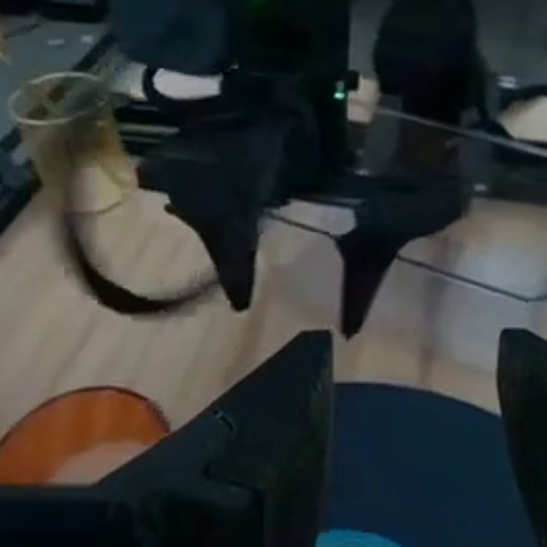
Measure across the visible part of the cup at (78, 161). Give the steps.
Real size ≈ 12.8 cm
Opposite edges: (50, 75), (95, 211)
Size in pixels = √((95 − 50)² + (211 − 75)²) = 143 px
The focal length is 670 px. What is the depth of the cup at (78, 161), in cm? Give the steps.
Depth = focal length × real size / size in pixels = 670 × 12.8 / 143 = 60.0 cm
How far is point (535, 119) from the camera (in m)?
0.726
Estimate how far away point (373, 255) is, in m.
0.345
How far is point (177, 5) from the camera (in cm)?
25.2
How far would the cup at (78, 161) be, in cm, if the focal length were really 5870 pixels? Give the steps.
Depth = focal length × real size / size in pixels = 5870 × 12.8 / 143 = 525.4 cm
